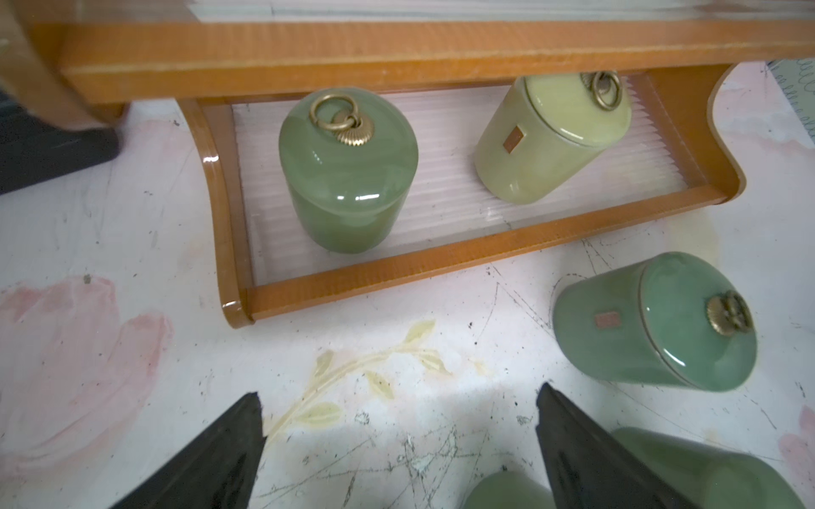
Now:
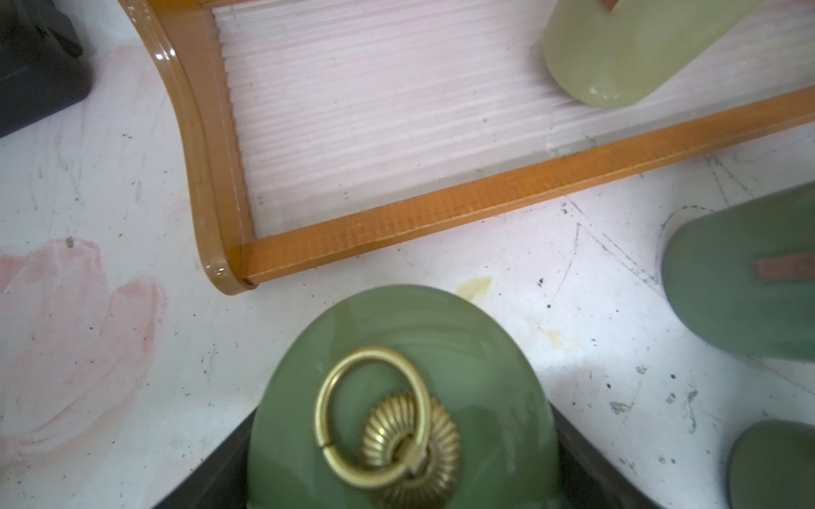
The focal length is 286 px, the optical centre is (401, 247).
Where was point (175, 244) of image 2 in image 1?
[184, 285]
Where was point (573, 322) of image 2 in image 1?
[492, 355]
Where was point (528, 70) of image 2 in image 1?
[466, 171]
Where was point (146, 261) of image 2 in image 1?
[156, 298]
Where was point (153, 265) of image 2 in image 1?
[162, 301]
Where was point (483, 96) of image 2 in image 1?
[434, 187]
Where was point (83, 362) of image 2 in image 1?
[89, 384]
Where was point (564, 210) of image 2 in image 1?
[488, 272]
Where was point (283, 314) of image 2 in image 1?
[272, 346]
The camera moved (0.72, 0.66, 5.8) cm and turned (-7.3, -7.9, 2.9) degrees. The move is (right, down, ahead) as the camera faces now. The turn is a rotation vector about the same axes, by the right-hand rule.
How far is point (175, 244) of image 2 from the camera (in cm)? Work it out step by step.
Match in image 1: (184, 285)
Lens distortion: small
Corrected for the turn = (184, 285) rotated by (7.3, 7.9, -2.9) degrees = (243, 256)
Disparity in x = 243 - 175 = 68 px
Pixels from centre = 243 - 401 = -158 px
Depth = (focal length * move right - pixels from centre * move ahead) / disparity = (286 * 0.72 - (-158) * 5.8) / 68 = (205.92 - (-916.4)) / 68 = 1122.32 / 68 = 16.5 cm
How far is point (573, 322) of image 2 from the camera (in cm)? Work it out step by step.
Match in image 1: (492, 355)
Lens distortion: small
Corrected for the turn = (492, 355) rotated by (7.3, 7.9, -2.9) degrees = (538, 314)
Disparity in x = 538 - 573 = -35 px
Pixels from centre = 538 - 401 = 137 px
Depth = (focal length * move right - pixels from centre * move ahead) / disparity = (286 * 0.72 - 137 * 5.8) / (-35) = (205.92 - 794.6) / (-35) = -588.68 / (-35) = 16.8 cm
